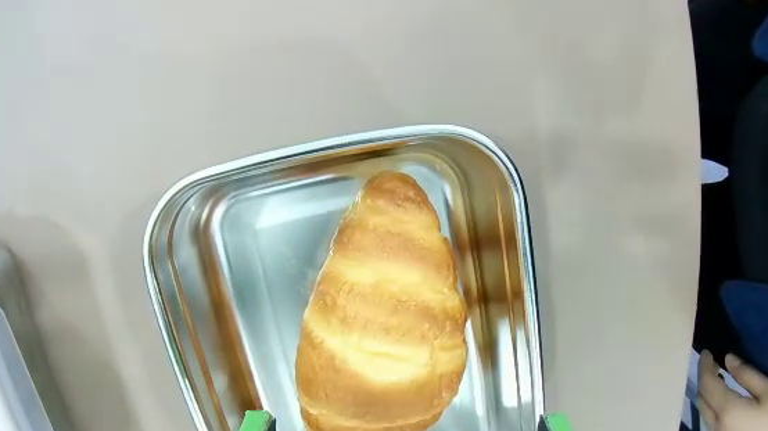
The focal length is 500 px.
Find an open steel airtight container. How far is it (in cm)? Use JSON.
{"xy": [232, 269], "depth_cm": 20.5}
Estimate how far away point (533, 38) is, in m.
0.197
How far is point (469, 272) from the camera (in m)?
0.220
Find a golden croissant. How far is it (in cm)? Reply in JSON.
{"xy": [381, 333], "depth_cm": 17.6}
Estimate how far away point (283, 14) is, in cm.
18.1
